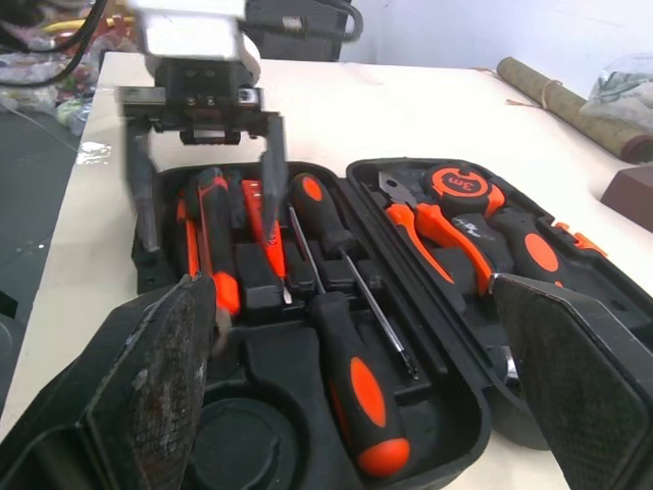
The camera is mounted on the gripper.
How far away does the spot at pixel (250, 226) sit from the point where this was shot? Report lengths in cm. About 27.4 cm.
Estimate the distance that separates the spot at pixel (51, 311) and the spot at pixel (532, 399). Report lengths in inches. About 9.7 in.
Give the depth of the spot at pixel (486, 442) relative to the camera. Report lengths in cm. About 16.2 cm.
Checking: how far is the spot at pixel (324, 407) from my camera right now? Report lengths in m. About 0.176 m.
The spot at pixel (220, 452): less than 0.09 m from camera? No.
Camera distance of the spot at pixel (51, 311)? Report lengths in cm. About 22.6 cm.
